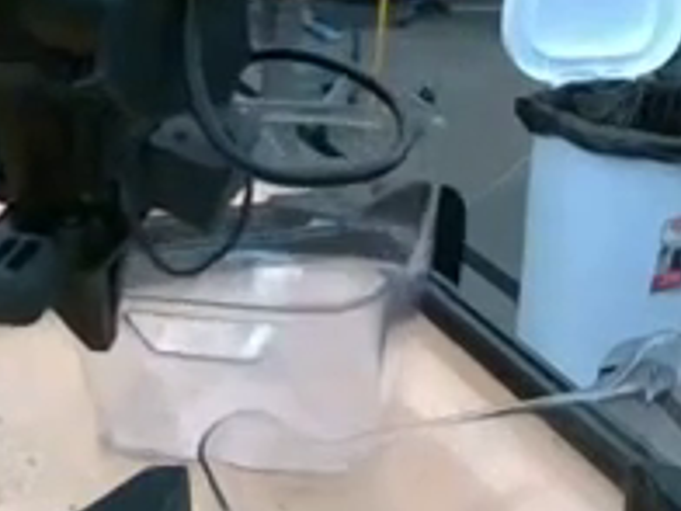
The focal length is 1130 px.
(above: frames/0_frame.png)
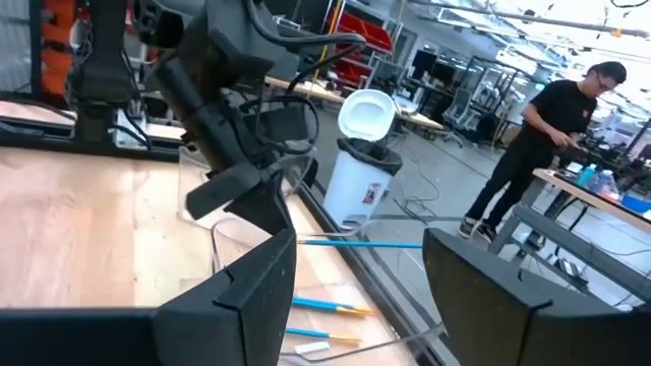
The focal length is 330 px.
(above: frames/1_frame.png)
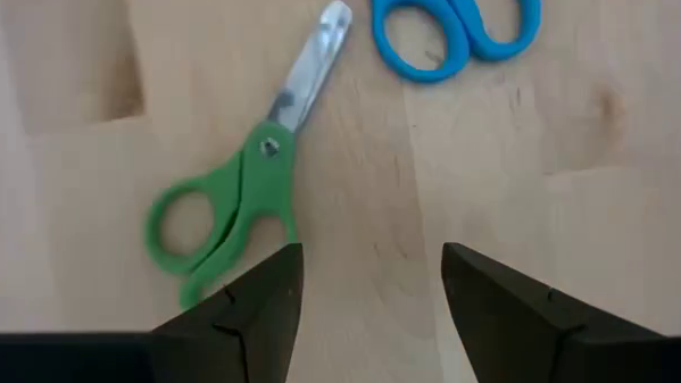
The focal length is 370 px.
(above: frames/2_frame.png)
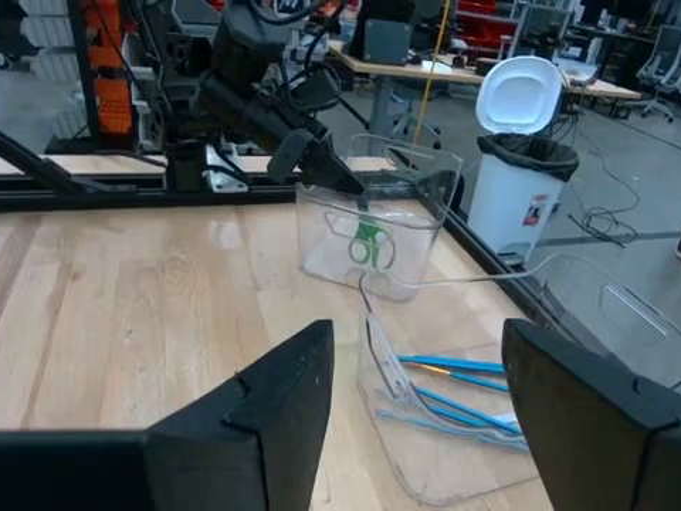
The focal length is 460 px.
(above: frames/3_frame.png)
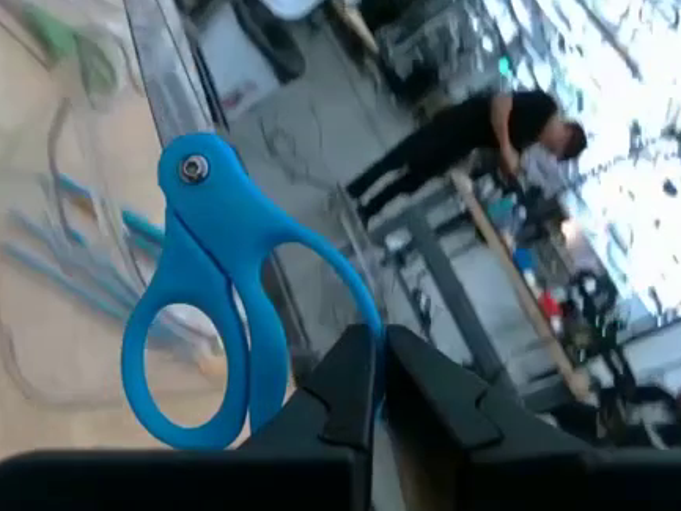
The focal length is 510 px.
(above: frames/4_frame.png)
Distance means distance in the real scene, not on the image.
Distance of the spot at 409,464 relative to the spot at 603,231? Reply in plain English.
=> 349.1 centimetres or so.
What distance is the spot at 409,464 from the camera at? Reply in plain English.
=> Maybe 8.2 centimetres.
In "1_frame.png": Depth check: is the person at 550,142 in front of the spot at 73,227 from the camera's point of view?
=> No.
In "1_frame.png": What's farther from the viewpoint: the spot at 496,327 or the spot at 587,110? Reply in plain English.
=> The spot at 587,110, it's more distant.
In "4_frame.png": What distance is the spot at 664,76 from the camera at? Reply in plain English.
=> Close to 326.6 centimetres.
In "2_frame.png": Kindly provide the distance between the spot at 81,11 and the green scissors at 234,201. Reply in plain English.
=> About 9.0 centimetres.
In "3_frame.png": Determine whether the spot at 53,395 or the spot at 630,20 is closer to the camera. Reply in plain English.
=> The spot at 53,395, it seems.
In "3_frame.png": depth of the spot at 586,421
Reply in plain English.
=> Close to 6.9 centimetres.
